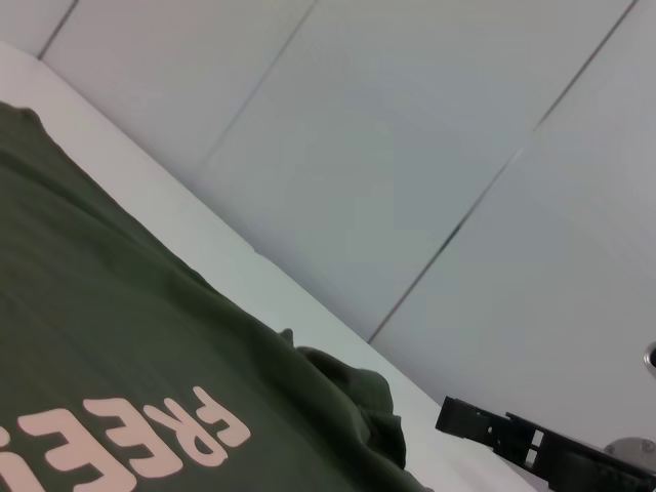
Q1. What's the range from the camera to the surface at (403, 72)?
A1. 90.7 centimetres.

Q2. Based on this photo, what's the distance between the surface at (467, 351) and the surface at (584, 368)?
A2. 14.4 centimetres.

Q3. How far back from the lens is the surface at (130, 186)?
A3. 76.0 centimetres.

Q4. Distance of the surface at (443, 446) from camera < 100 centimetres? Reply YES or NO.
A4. YES.

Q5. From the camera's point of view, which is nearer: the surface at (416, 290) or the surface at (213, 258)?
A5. The surface at (213, 258).

